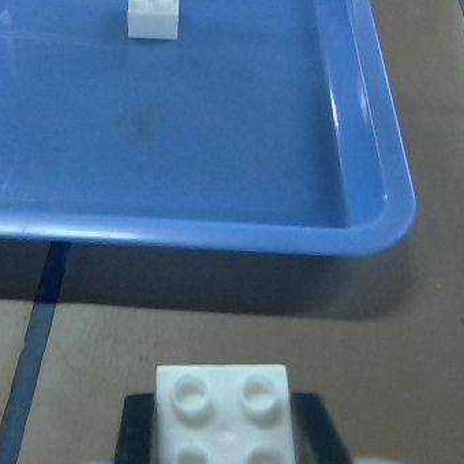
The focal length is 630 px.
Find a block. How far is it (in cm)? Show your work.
Position in the image: (153, 3)
Edge pixels: (129, 8), (178, 10)
Size in pixels = sqrt((178 - 129)**2 + (10 - 8)**2) = 49 px
Real size ~ 3.1 cm
Distance from the camera = focal length * real size / size in pixels = 630 * 3.1 / 49 = 39.9 cm
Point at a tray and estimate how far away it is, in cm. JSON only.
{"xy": [32, 123], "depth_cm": 35.9}
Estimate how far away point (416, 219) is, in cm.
32.4
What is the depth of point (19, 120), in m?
0.359
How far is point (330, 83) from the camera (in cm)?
38.3
